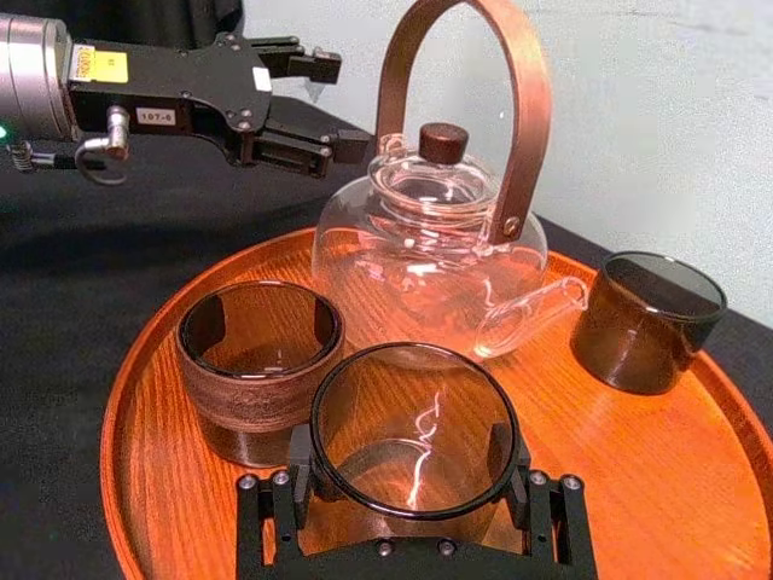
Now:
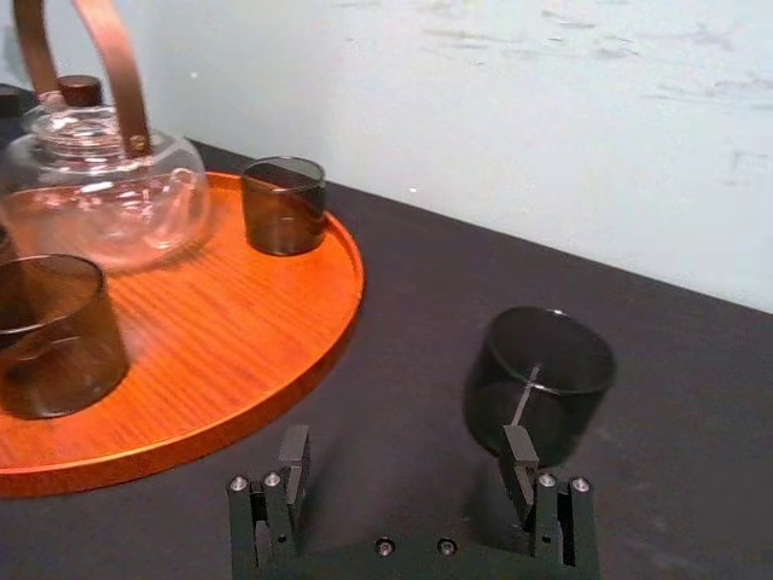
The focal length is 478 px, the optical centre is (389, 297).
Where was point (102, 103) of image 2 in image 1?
[459, 162]
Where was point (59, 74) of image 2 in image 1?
[349, 94]
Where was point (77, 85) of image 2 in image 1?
[443, 137]
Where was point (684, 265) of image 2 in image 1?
out of view
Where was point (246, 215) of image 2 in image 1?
[582, 324]
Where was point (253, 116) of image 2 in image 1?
[559, 173]
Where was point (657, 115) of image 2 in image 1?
out of view
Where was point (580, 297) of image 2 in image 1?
out of view
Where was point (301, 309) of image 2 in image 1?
[664, 500]
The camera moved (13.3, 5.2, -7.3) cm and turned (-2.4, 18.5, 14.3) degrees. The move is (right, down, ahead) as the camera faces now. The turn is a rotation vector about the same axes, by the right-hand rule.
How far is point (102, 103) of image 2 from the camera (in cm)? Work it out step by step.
Same point in image 1: (459, 162)
Lens distortion: small
Corrected for the turn = (459, 162) rotated by (2.4, -18.5, -14.3) degrees = (265, 144)
Disparity in x = 265 - 102 = 163 px
Pixels from centre = 265 - 389 = -124 px
Depth = (focal length × move right - pixels from centre × move ahead) / disparity = (478 × 13.3 - (-124) × (-7.3)) / 163 = (6357.4 - 905.2) / 163 = 5452.2 / 163 = 33.4 cm
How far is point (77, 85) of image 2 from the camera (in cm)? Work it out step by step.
Same point in image 1: (443, 137)
Lens distortion: small
Corrected for the turn = (443, 137) rotated by (2.4, -18.5, -14.3) degrees = (242, 120)
Disparity in x = 242 - 77 = 165 px
Pixels from centre = 242 - 389 = -147 px
Depth = (focal length × move right - pixels from centre × move ahead) / disparity = (478 × 13.3 - (-147) × (-7.3)) / 165 = (6357.4 - 1073.1) / 165 = 5284.3 / 165 = 32.0 cm
